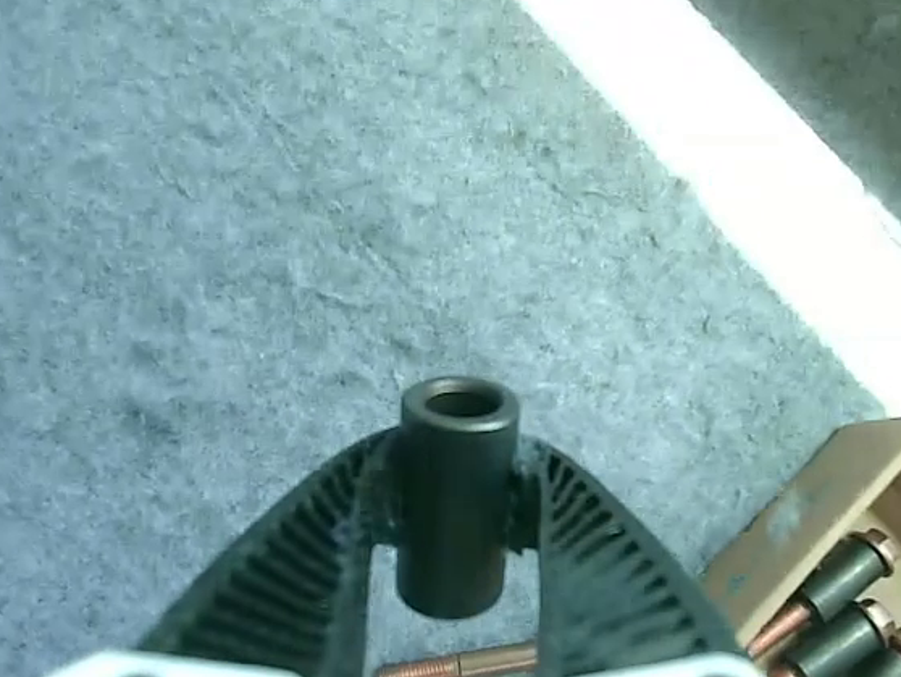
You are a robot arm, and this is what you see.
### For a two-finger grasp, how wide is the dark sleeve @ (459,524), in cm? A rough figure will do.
Roughly 2 cm

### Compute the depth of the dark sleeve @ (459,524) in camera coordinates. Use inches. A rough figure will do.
Roughly 4 in

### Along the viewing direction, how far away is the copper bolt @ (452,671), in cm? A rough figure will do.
Roughly 26 cm

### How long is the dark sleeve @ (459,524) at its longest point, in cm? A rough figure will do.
Roughly 4 cm

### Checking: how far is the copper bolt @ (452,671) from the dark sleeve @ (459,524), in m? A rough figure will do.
Roughly 0.18 m

